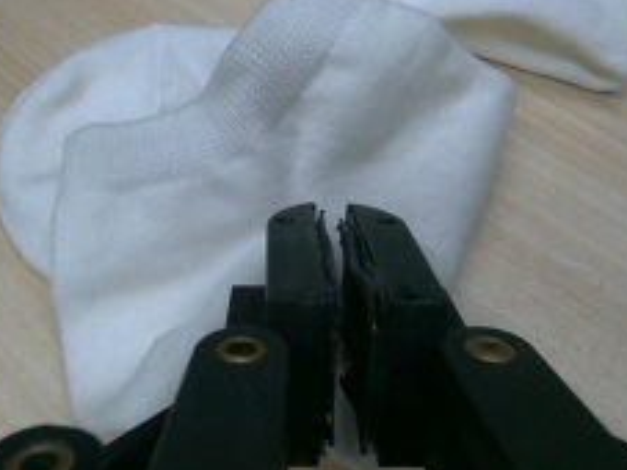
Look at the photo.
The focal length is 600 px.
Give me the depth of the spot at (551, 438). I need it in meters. Around 0.056 meters.
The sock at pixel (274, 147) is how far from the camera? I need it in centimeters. Around 9.5 centimeters.
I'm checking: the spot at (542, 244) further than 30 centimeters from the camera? No.
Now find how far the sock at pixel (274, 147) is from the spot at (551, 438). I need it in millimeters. Around 58 millimeters.
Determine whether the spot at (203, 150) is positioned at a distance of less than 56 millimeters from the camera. No.
